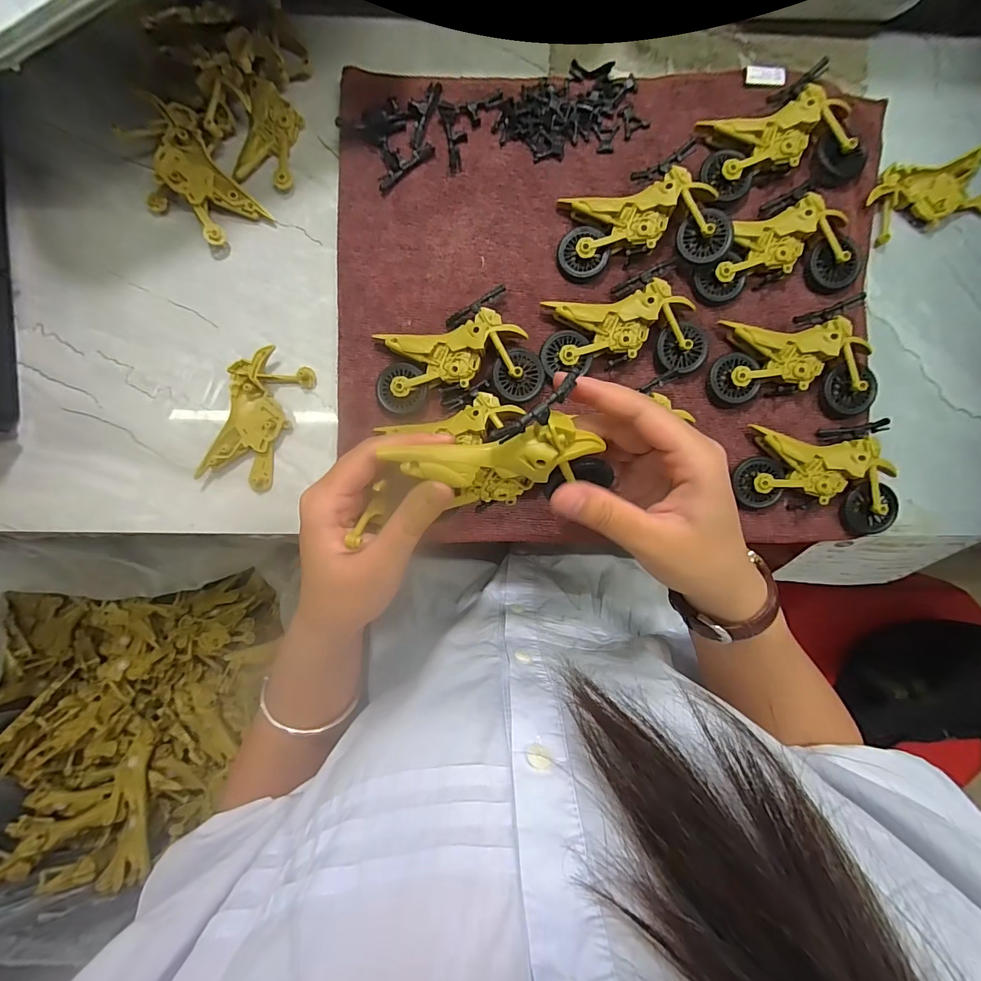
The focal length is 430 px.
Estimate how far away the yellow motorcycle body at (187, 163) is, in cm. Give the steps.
Edge pixels: (120, 132), (273, 221)
Actual span ≈ 12.6 cm
Apparent span = √((273 − 120)² + (221 − 132)²) = 177 px
Distance = focal length × actual span ÷ apparent span = 430 × 12.6 ÷ 177 = 30.6 cm
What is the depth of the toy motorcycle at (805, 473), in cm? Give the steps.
Edge pixels: (733, 474), (888, 489)
Actual span ≈ 11.3 cm
Apparent span = √((888 − 733)² + (489 − 474)²) = 156 px
Distance = focal length × actual span ÷ apparent span = 430 × 11.3 ÷ 156 = 31.1 cm
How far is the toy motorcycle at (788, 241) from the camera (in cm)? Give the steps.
Edge pixels: (693, 277), (847, 224)
Actual span ≈ 11.7 cm
Apparent span = √((847 − 693)² + (277 − 224)²) = 163 px
Distance = focal length × actual span ÷ apparent span = 430 × 11.7 ÷ 163 = 30.9 cm
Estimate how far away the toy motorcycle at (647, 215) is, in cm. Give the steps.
Edge pixels: (561, 243), (718, 195)
Actual span ≈ 11.6 cm
Apparent span = √((718 − 561)² + (243 − 195)²) = 164 px
Distance = focal length × actual span ÷ apparent span = 430 × 11.6 ÷ 164 = 30.4 cm
